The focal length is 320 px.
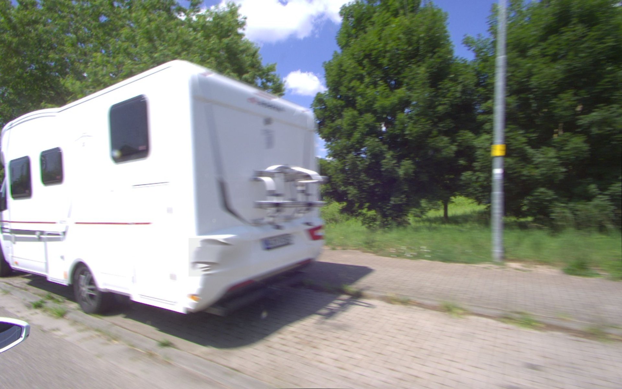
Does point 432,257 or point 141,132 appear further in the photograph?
point 432,257

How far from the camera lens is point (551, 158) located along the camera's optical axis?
32.1 feet

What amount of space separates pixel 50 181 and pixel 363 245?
5998 mm

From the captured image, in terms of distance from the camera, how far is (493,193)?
1103 cm

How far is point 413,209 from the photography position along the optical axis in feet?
38.0

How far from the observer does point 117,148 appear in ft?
12.1

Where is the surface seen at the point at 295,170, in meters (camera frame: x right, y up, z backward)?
(-0.19, 0.35, -3.84)

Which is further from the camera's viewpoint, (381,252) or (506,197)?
(506,197)

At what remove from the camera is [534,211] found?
1025 centimetres

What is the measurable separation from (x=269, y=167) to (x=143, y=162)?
1.36m

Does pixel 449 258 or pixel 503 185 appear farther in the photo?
pixel 503 185

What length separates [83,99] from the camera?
3933mm

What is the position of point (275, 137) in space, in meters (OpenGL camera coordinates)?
(-0.44, 0.75, -3.96)

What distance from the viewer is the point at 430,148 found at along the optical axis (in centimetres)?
1095

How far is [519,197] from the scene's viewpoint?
36.0 ft

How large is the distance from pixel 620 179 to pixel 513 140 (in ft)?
9.65

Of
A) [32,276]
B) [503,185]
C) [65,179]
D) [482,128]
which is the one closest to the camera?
[65,179]

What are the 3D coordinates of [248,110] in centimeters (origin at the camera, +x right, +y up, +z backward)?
(-71, 97, -358)

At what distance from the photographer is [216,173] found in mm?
3183

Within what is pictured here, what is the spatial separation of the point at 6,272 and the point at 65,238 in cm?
353

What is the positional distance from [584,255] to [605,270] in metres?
0.47

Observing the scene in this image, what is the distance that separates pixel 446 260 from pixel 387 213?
240 inches

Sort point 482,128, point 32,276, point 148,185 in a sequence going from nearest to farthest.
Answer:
point 148,185, point 32,276, point 482,128
